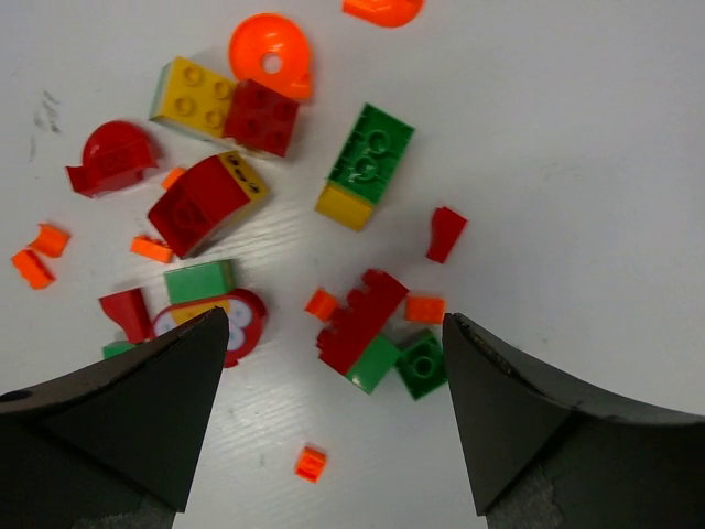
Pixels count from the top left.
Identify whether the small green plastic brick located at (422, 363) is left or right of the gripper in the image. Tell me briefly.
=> Right for the small green plastic brick located at (422, 363).
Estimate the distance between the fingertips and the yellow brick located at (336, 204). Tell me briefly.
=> Around 12.0 cm, I'd say.
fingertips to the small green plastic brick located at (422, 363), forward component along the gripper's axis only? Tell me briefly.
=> 4.5 cm in the pointing direction.
